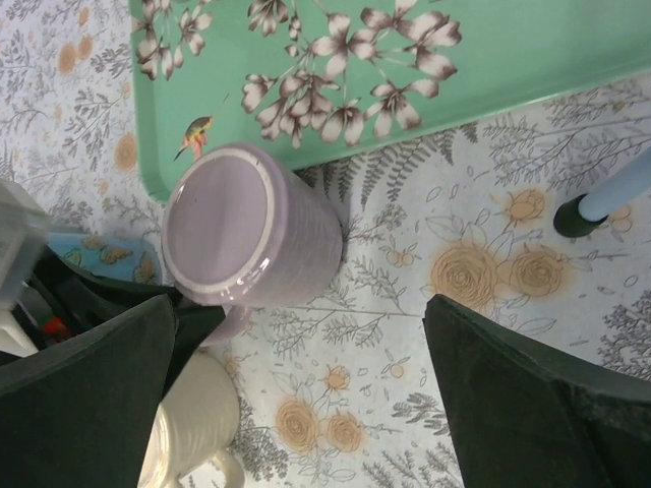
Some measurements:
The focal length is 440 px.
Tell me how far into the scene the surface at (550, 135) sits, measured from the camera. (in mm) 259 millimetres
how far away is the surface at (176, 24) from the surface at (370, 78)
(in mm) 225 millimetres
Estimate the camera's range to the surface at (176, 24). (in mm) 416 millimetres
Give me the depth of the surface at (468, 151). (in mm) 281 millimetres
